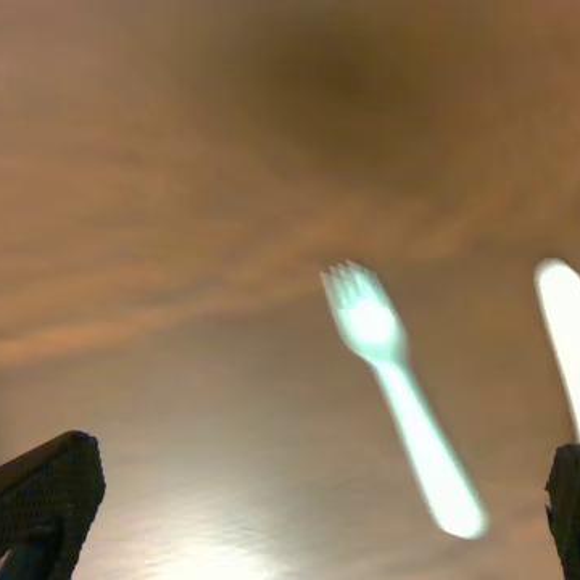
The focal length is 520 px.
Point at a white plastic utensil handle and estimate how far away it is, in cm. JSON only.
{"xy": [451, 498], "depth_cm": 29.2}
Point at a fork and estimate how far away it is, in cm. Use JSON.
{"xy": [369, 324], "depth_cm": 29.8}
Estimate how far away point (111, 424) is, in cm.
29.0
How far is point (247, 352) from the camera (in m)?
0.295
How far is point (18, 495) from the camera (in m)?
0.071
